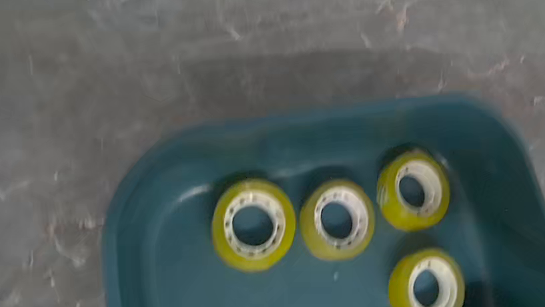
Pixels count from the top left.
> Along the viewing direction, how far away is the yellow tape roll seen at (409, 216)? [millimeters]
303
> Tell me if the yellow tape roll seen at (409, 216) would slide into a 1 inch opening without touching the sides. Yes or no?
No.
